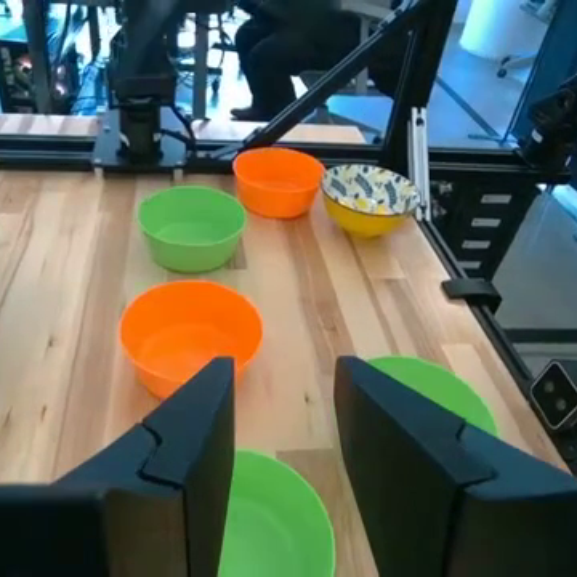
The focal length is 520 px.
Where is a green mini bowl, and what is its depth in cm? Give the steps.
Pixel: (193, 218)
Edge pixels: (141, 229), (244, 229)
Span in pixels = 244 - 141 = 103 px
Actual span: about 11.5 cm
Depth = focal length * actual span / span in pixels = 520 * 11.5 / 103 = 58.1 cm
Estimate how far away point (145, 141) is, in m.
0.697
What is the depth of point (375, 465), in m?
0.083
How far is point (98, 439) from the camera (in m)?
0.397
